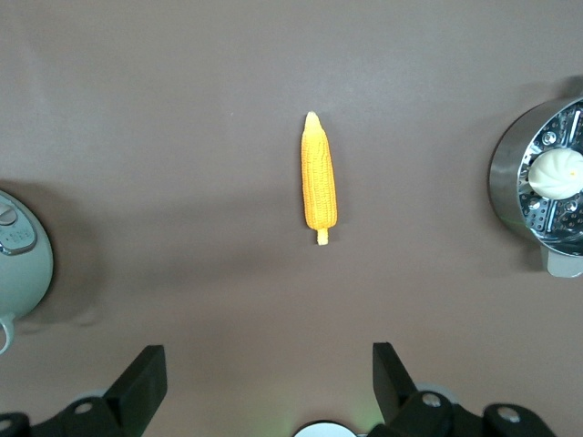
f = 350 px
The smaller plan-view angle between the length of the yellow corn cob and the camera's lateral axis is 83°.
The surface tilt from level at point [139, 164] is 0°.
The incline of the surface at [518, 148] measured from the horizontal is 83°.
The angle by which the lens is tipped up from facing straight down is 12°.
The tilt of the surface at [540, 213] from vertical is 89°.
